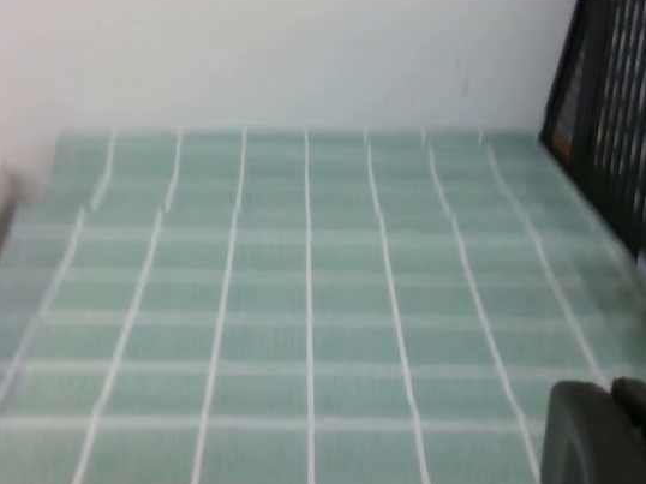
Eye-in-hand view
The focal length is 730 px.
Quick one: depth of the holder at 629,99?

49.7 cm

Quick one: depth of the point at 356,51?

58.8 cm

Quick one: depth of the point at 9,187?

57.3 cm

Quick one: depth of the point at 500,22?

58.3 cm

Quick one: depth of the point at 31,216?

49.9 cm

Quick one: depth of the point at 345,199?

53.6 cm

